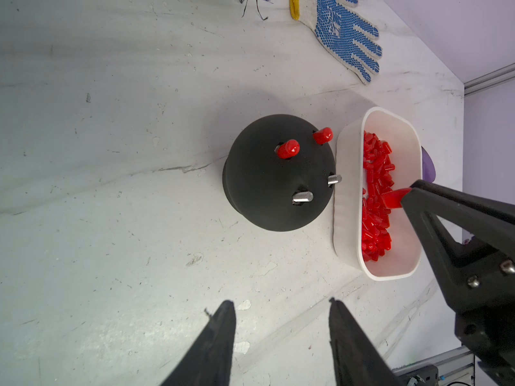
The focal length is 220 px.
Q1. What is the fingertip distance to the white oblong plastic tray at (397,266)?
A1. 34 cm

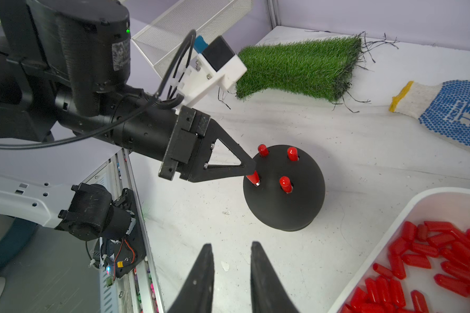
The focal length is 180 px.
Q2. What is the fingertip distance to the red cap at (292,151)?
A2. 16 cm

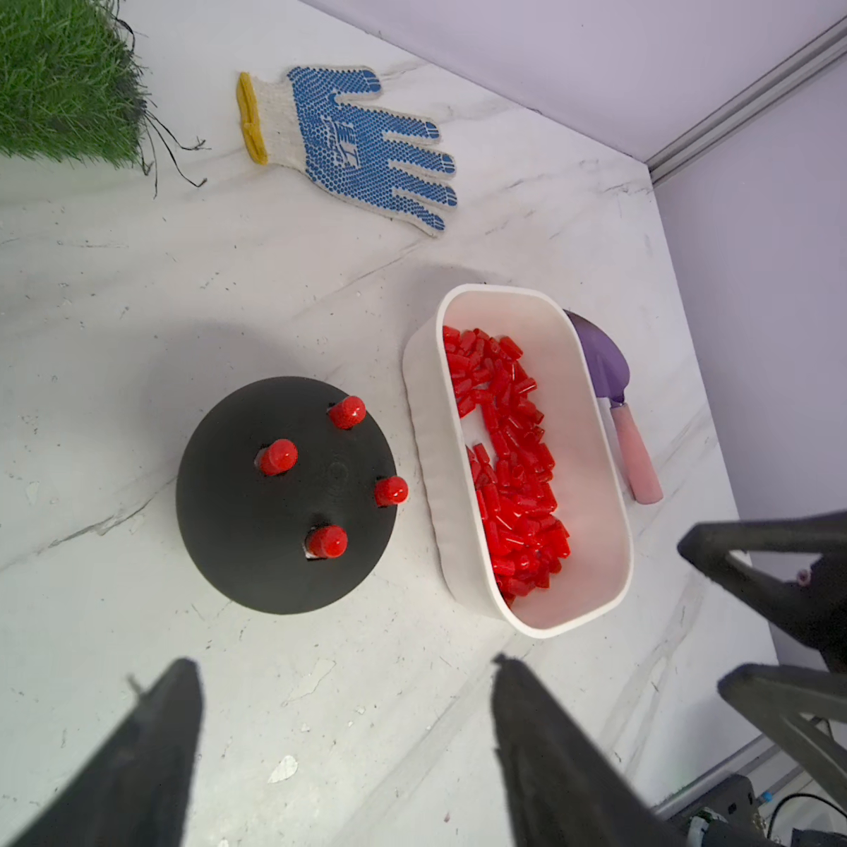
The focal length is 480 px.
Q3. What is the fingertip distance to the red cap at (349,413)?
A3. 13 cm

